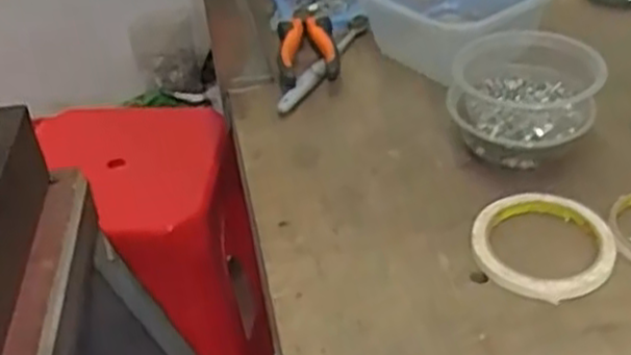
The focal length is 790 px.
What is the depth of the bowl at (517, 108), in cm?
63.7
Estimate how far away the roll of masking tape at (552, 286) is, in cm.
55.1
